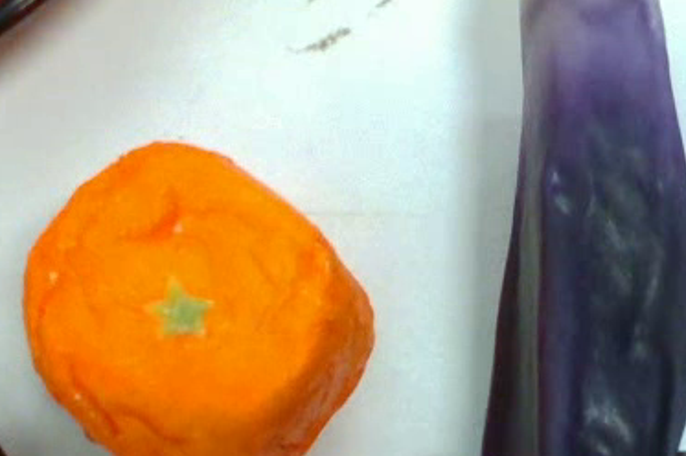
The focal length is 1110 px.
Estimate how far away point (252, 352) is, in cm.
18.4
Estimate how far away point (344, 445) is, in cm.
22.7
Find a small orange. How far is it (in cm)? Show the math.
Location: (197, 320)
Opposite edges: (53, 218), (324, 421)
Apparent size = sqrt((324 - 53)^2 + (421 - 218)^2) = 339 px
Actual size: about 5.9 cm
Depth = focal length * actual size / apparent size = 1110 * 5.9 / 339 = 19.3 cm
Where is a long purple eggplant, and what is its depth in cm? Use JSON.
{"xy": [598, 319], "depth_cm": 18.4}
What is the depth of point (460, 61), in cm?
24.0
